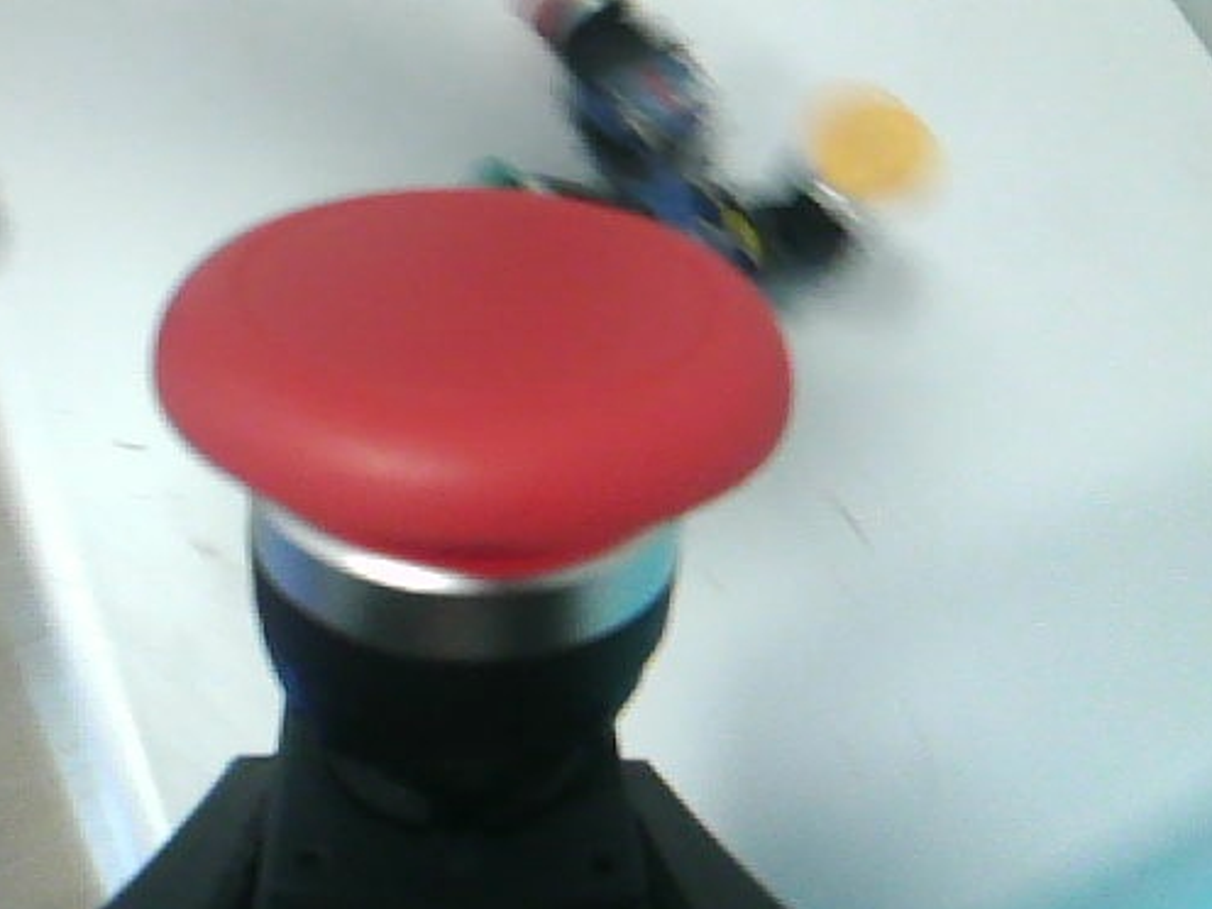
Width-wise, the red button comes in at 4.1 cm.
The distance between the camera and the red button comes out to 7.2 cm.
